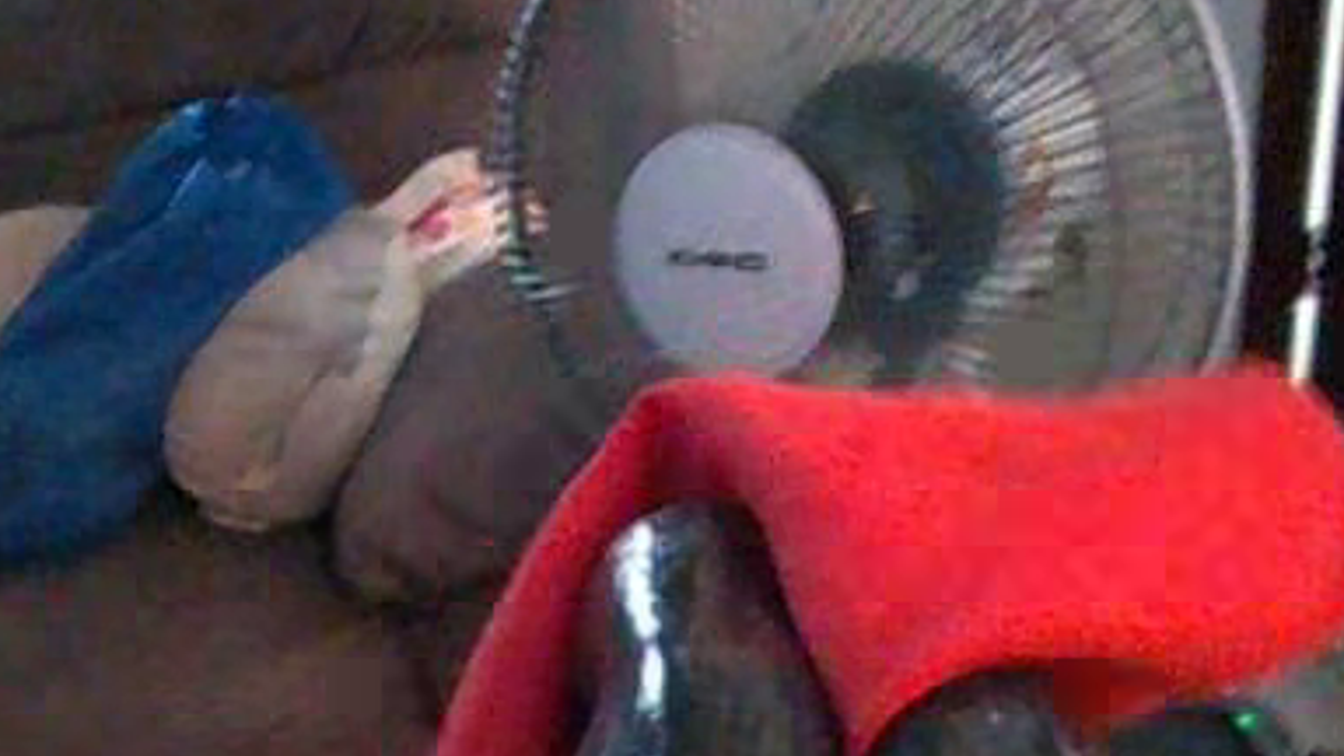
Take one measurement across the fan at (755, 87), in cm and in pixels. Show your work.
True size ≈ 30.6 cm
Edge pixels: (499, 100), (1223, 66)
Apparent size = √((1223 − 499)² + (100 − 66)²) = 725 px
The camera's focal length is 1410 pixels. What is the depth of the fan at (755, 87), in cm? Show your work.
Distance from the camera = focal length × true size ÷ apparent size = 1410 × 30.6 ÷ 725 = 59.5 cm
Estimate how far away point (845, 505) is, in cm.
7.5
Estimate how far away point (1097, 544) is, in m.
0.075
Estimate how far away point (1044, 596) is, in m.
0.071
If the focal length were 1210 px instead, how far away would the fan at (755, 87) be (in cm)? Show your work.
Distance from the camera = focal length × true size ÷ apparent size = 1210 × 30.6 ÷ 725 = 51.1 cm
